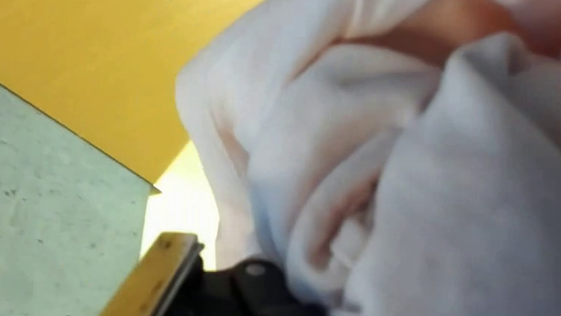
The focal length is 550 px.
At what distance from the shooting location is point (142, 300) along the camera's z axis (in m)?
0.10

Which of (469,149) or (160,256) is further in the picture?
(160,256)

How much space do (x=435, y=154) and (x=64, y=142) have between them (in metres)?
0.74

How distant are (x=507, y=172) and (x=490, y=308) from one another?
0.83 inches

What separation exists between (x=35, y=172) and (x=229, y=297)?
0.66 m

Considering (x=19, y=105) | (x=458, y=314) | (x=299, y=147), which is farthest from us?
(x=19, y=105)

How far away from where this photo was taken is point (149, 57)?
2.159 ft

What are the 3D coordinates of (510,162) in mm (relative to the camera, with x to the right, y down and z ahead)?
(36, 1, 87)

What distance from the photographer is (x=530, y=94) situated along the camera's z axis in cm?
9.8

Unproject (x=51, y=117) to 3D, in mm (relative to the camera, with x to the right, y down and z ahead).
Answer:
(-318, -56, 748)

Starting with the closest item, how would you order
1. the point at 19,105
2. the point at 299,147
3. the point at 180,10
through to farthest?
the point at 299,147
the point at 180,10
the point at 19,105

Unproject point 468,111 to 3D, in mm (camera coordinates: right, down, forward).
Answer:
(31, -8, 92)

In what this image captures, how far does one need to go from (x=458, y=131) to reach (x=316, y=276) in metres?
0.04

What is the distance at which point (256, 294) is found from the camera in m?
0.11

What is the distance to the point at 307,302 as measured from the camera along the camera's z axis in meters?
0.11

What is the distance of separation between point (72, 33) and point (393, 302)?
620 millimetres

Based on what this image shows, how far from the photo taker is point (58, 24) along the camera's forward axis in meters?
0.62

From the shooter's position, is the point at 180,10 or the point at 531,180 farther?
the point at 180,10

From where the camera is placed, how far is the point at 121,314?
100 millimetres

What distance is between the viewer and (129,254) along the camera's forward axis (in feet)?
2.62

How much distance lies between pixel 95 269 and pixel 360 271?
70.4 cm

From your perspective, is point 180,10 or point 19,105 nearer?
point 180,10

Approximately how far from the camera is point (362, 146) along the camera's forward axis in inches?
4.15
